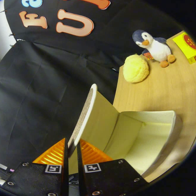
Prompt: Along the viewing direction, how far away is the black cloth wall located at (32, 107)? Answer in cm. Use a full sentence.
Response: Measured from the camera, the black cloth wall located at (32, 107) is 78.5 cm away.

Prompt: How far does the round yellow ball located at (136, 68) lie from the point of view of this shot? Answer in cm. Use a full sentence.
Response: The range from the camera to the round yellow ball located at (136, 68) is 47.4 cm.

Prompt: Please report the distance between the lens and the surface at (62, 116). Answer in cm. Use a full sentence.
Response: Looking through the camera, the surface at (62, 116) is about 88.7 cm away.

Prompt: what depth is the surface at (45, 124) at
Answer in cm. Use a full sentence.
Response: The distance between the camera and the surface at (45, 124) comes out to 81.6 cm.

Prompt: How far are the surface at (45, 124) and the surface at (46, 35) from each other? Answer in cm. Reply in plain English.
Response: Straight-line distance, the surface at (45, 124) to the surface at (46, 35): 107.0 cm.

